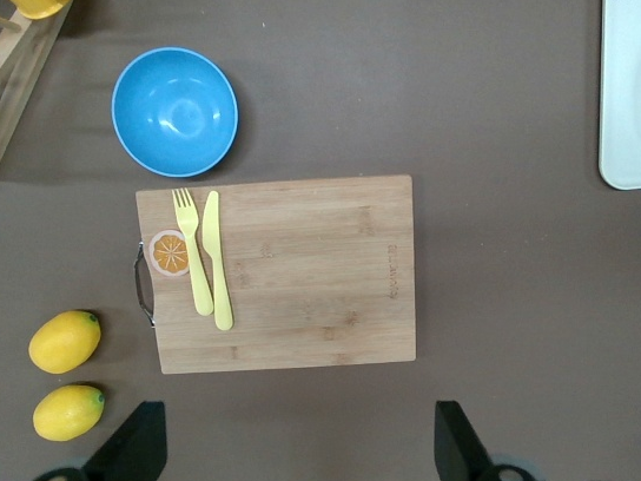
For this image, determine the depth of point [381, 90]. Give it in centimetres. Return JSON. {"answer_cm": 52.9}
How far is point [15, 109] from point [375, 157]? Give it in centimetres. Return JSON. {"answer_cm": 41.8}
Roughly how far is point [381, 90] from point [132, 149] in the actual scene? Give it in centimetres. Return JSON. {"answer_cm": 28.6}
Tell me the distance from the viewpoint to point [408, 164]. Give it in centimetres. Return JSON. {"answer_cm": 54.5}
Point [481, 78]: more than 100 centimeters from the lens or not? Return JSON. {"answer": false}
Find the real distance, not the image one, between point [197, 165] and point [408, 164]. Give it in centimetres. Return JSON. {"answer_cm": 24.5}
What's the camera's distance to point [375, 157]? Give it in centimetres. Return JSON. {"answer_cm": 54.4}
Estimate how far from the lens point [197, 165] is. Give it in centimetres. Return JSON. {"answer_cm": 51.4}
